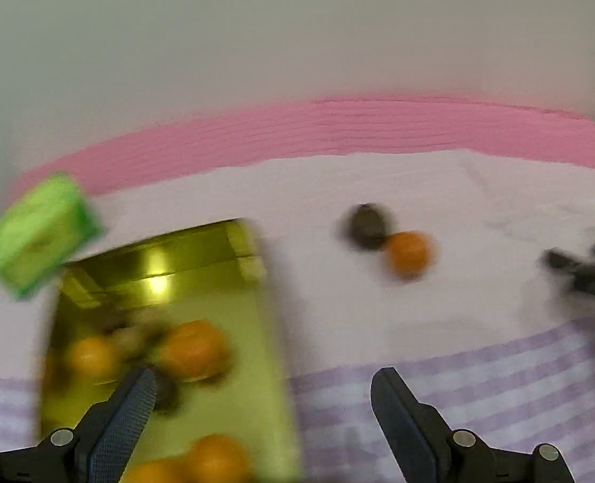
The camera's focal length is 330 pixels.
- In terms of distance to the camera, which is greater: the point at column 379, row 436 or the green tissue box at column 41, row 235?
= green tissue box at column 41, row 235
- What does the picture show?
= A gripper is above a cloth-covered table with a gold tray of round fruit, and an orange fruit and a dark round one beside it.
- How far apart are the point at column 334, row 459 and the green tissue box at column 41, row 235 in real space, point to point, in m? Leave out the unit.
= 0.348
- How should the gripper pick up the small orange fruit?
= Gently, around its sides
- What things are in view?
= Gold tray, orange and dark round fruits, green package, cloths, gripper fingers
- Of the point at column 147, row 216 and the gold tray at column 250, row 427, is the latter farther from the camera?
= no
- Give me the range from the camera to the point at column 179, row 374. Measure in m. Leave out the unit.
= 0.207
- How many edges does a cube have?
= Twelve
